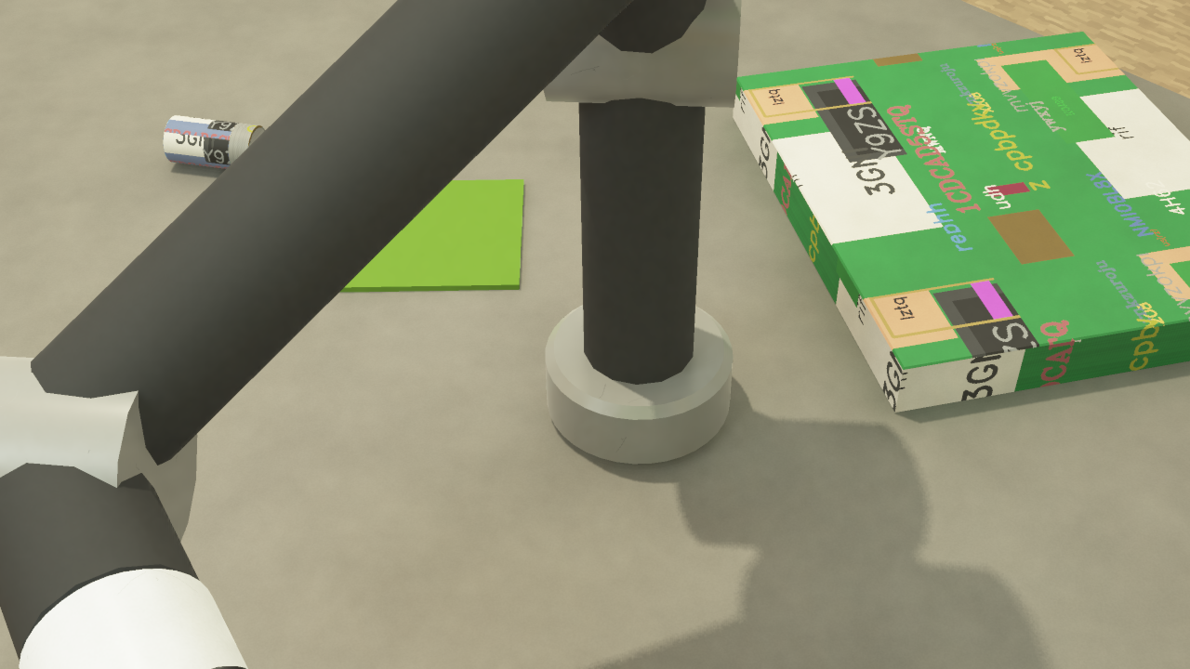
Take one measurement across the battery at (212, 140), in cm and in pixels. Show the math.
Real span ≈ 2.6 cm
Edges: (210, 167), (215, 119)
Span in the image = sqrt((215 - 210)^2 + (167 - 119)^2) = 48 px
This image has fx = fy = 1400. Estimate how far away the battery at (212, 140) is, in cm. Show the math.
Distance = focal length * real span / span in the image = 1400 * 2.6 / 48 = 75.8 cm
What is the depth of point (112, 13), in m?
0.91
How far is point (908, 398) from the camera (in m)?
0.62
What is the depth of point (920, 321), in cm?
63.5
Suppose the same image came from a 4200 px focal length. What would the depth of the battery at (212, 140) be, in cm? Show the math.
Distance = focal length * real span / span in the image = 4200 * 2.6 / 48 = 227.5 cm
